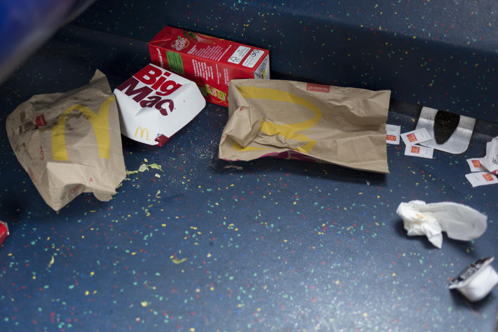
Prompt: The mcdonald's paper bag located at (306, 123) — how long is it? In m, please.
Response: ~0.228m.

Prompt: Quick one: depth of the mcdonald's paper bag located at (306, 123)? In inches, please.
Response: ~40.0in.

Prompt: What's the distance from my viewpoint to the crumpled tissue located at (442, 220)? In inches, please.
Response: ~35.1in.

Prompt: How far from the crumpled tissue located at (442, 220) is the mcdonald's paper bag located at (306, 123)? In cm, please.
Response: ~24.0cm.

